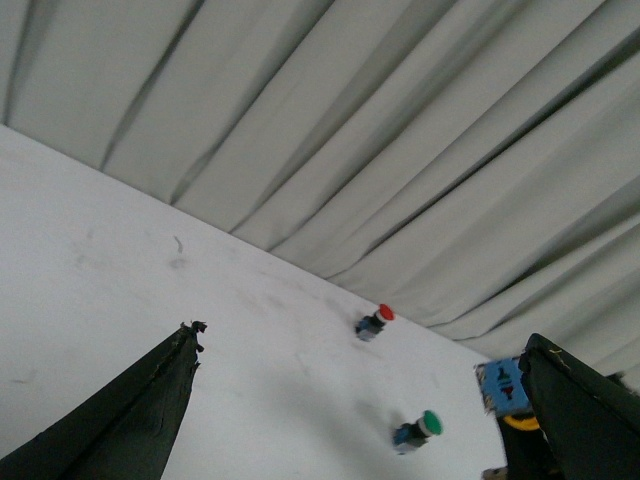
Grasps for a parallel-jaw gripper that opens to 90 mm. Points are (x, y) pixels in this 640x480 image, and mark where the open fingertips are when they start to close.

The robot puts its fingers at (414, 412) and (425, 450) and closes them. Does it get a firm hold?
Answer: Yes

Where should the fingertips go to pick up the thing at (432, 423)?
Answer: [[408, 413], [430, 449]]

